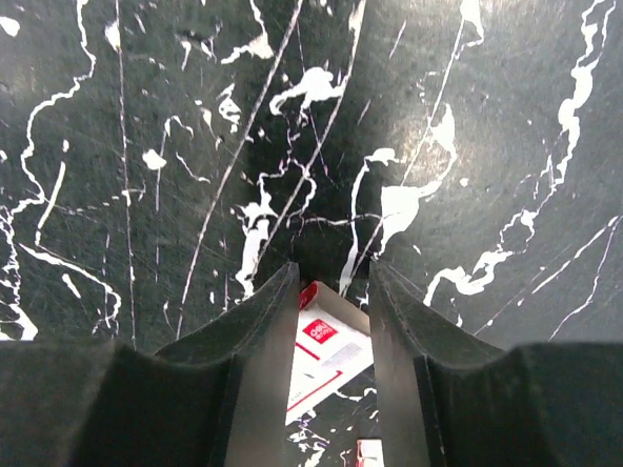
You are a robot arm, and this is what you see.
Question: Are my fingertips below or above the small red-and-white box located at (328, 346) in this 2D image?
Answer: above

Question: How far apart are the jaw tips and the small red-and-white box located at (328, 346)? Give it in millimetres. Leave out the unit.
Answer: 29

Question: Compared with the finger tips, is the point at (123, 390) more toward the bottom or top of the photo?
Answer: bottom

